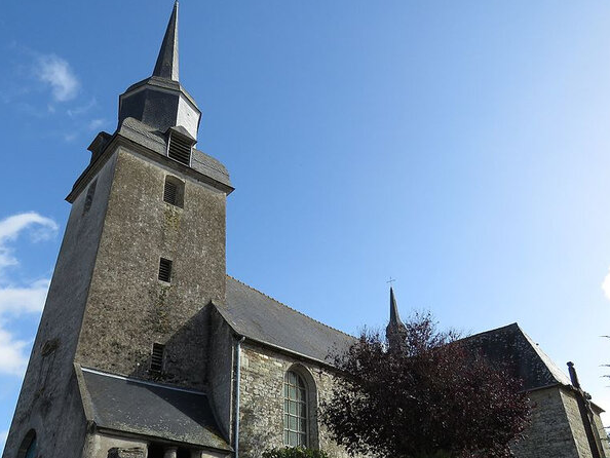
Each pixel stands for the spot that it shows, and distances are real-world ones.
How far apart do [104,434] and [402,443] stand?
6.32m

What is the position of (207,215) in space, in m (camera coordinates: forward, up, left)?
(17.76, 0.46, 3.40)

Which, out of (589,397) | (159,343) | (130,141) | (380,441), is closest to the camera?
(380,441)

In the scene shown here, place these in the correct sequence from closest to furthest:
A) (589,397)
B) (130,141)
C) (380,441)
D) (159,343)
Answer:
(380,441) → (159,343) → (130,141) → (589,397)

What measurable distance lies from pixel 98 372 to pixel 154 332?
202 cm

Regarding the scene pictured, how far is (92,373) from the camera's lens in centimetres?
1239

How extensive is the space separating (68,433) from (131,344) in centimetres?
300

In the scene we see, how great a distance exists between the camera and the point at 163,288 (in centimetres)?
1516

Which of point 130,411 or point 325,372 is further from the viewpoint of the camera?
point 325,372

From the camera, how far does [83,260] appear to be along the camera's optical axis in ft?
48.9

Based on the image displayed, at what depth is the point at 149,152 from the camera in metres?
17.0

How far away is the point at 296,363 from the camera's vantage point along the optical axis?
15.7 meters

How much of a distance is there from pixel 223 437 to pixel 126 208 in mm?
7468

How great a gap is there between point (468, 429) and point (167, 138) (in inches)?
537

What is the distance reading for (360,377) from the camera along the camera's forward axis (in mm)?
12005

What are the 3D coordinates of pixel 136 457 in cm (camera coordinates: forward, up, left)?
(847, -392, 289)

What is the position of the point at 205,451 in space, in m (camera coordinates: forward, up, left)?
(11.66, -5.28, 2.35)

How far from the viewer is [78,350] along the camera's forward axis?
12499mm

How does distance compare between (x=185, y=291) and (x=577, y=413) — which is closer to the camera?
(x=185, y=291)

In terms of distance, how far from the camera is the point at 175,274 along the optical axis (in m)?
15.7

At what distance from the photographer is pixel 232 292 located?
723 inches

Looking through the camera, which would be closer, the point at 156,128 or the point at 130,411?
the point at 130,411

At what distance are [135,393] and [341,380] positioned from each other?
6.49 metres
